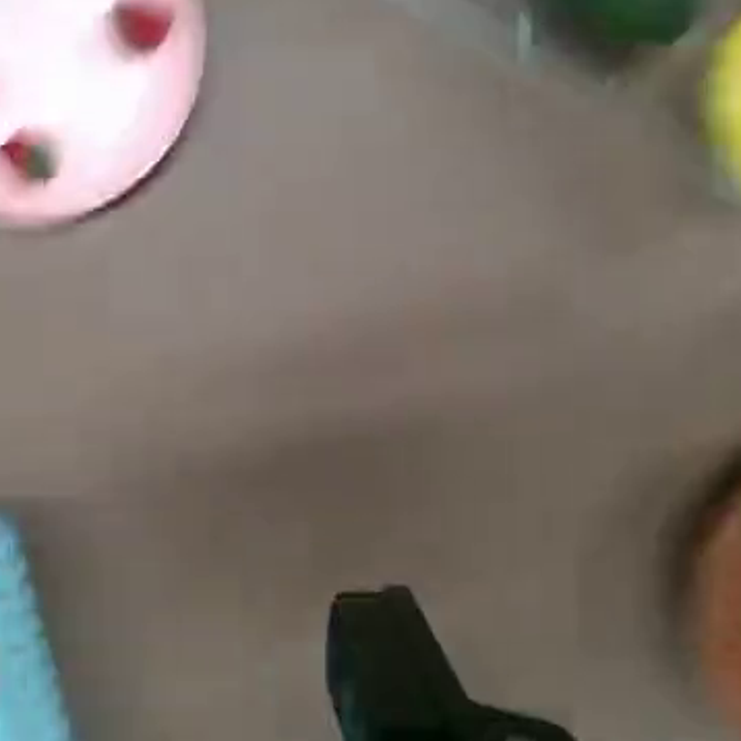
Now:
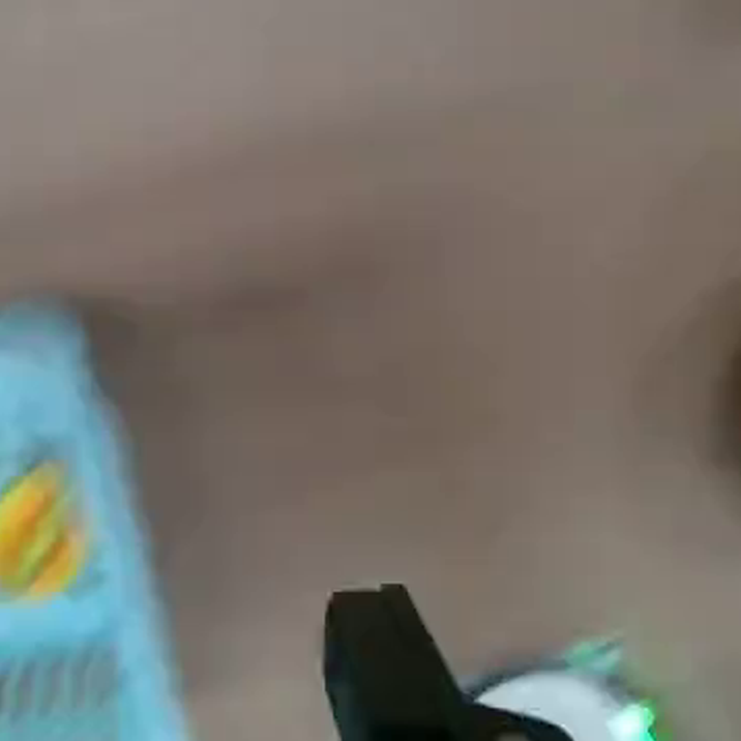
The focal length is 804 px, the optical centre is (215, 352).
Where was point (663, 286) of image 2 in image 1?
[581, 481]
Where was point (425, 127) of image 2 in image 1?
[323, 339]
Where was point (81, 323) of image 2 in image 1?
[20, 521]
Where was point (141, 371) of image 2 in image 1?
[77, 566]
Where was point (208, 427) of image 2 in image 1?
[142, 621]
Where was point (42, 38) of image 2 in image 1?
out of view
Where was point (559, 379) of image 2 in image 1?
[490, 575]
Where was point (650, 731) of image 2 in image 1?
out of view
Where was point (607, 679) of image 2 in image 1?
out of view
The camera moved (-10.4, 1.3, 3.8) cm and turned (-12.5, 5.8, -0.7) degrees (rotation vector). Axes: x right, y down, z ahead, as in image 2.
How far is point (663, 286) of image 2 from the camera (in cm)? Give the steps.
Same point in image 1: (581, 481)
Lens distortion: small
Without the rotation = (581, 481) rotated by (12.5, -5.8, 0.7) degrees = (483, 306)
Disparity in x = 483 − 663 = -180 px
Pixels from centre = 483 − 215 = 268 px
Depth = (focal length × move right − pixels from centre × move ahead) ÷ disparity = (804 × (-10.4) − 268 × 3.8) ÷ (-180) = (-8361.6 − 1018.4) ÷ (-180) = -9380 ÷ (-180) = 52.1 cm
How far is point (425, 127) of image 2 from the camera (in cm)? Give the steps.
Same point in image 1: (323, 339)
Lens distortion: small
Without the rotation = (323, 339) rotated by (12.5, -5.8, 0.7) degrees = (244, 162)
Disparity in x = 244 − 425 = -181 px
Pixels from centre = 244 − 215 = 29 px
Depth = (focal length × move right − pixels from centre × move ahead) ÷ disparity = (804 × (-10.4) − 29 × 3.8) ÷ (-181) = (-8361.6 − 110.2) ÷ (-181) = -8471.8 ÷ (-181) = 46.8 cm
